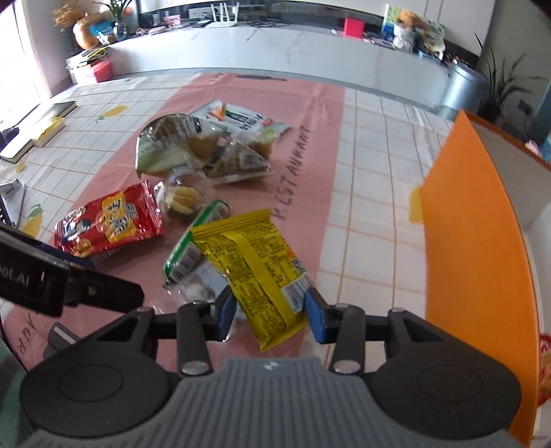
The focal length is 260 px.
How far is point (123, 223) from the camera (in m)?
0.207
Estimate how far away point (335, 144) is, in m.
0.314
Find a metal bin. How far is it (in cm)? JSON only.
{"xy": [461, 90], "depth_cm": 99.5}
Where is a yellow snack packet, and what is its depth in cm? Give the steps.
Location: (253, 265)
Endpoints: (226, 218), (296, 332)
Apparent size = √((296 - 226)² + (332 - 218)²) = 134 px
True size ≈ 7.3 cm
Distance = focal length × true size / apparent size = 260 × 7.3 / 134 = 14.2 cm
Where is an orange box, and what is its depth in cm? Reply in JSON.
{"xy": [475, 220], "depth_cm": 14.7}
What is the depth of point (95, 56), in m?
1.307
